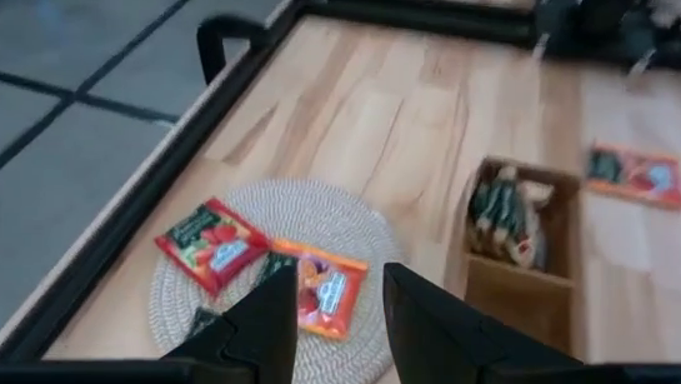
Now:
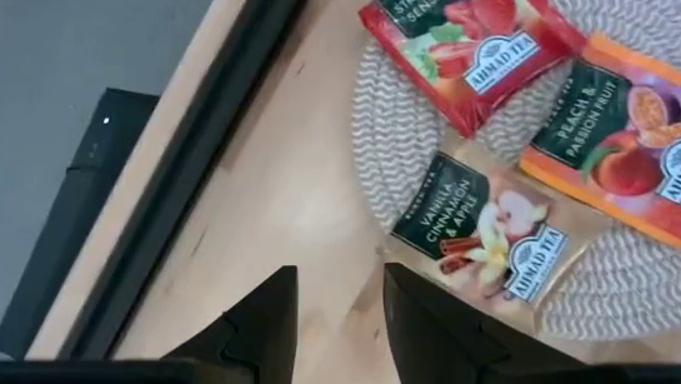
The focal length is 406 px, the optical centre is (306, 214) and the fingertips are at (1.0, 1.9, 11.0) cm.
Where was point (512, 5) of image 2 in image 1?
[235, 230]
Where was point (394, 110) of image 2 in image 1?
[174, 287]
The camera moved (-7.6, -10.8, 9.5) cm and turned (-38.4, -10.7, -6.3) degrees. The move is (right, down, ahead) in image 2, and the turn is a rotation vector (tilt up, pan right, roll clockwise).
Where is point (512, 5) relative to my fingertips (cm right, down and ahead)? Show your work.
Same point in image 1: (235, 230)
Lens distortion: small
Corrected for the turn = (235, 230) rotated by (38.4, 10.7, 6.3) degrees = (323, -86)
Disparity in x = 323 - 512 = -189 px
Pixels from centre = 323 - 306 = 17 px
Depth = (focal length * move right - pixels from centre * move ahead) / disparity = (406 * (-7.6) - 17 * 9.5) / (-189) = (-3085.6 - 161.5) / (-189) = -3247.1 / (-189) = 17.2 cm
Right of the camera ≈ 8.9 cm
Down from the camera ≈ -9.0 cm
Offset = (right, down, depth) - fingertips = (8.9, -9.0, 17.2) - (1.0, 1.9, 11.0) = (7.9, -10.9, 6.2) cm
Between the fingers? no
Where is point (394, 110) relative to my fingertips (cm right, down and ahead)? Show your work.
Same point in image 1: (174, 287)
Lens distortion: small
Corrected for the turn = (174, 287) rotated by (38.4, 10.7, 6.3) degrees = (254, -14)
Disparity in x = 254 - 394 = -140 px
Pixels from centre = 254 - 306 = -52 px
Depth = (focal length * move right - pixels from centre * move ahead) / disparity = (406 * (-7.6) - (-52) * 9.5) / (-140) = (-3085.6 - (-494)) / (-140) = -2591.6 / (-140) = 18.5 cm
Right of the camera = (x - centre x) * depth / focal length = (394 - 306) * 18.5 / 406 = 4.0 cm
Down from the camera = (y - centre y) * depth / focal length = (110 - 214) * 18.5 / 406 = -4.7 cm
Offset = (right, down, depth) - fingertips = (4.0, -4.7, 18.5) - (1.0, 1.9, 11.0) = (3.0, -6.6, 7.5) cm
Between the fingers? no
